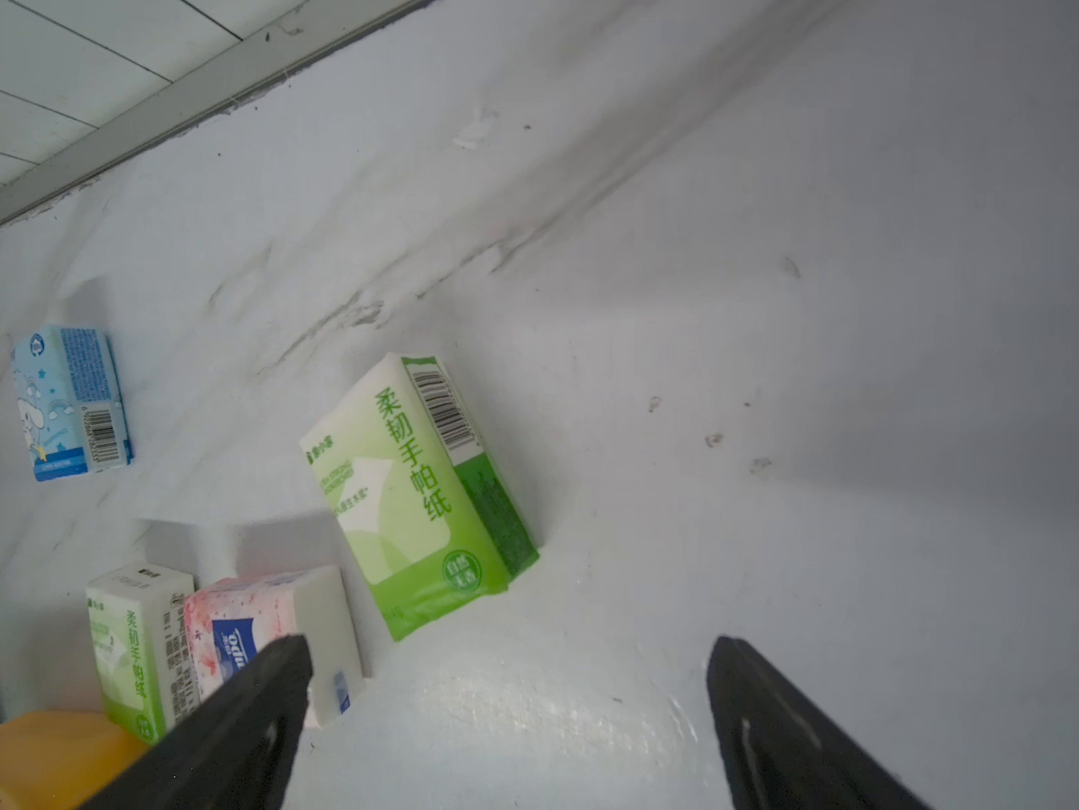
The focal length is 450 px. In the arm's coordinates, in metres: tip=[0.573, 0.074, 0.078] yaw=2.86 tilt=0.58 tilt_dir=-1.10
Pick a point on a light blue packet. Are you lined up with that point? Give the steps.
Light blue packet: pixel (69, 403)
Going straight down, the gripper lands at: (583, 565)
Offset right in the image ~ -0.264 m
Offset up in the image ~ 0.043 m
Image right, in the arm's axes = (cos(yaw), sin(yaw)) = (cos(2.86), sin(2.86)) = (-0.961, 0.278)
Image up, in the arm's axes = (-sin(yaw), cos(yaw)) = (-0.278, -0.961)
Move = offset right * image right + offset up * image up = -0.264 * (-0.961, 0.278) + 0.043 * (-0.278, -0.961) = (0.242, -0.115) m
Target = tip + move = (0.573, 0.074) + (0.242, -0.115) = (0.815, -0.041) m
Length of the move = sqrt(0.242**2 + (-0.115)**2) = 0.268 m
Lined up (within 0.02 m)? 0.268 >= 0.02, so no
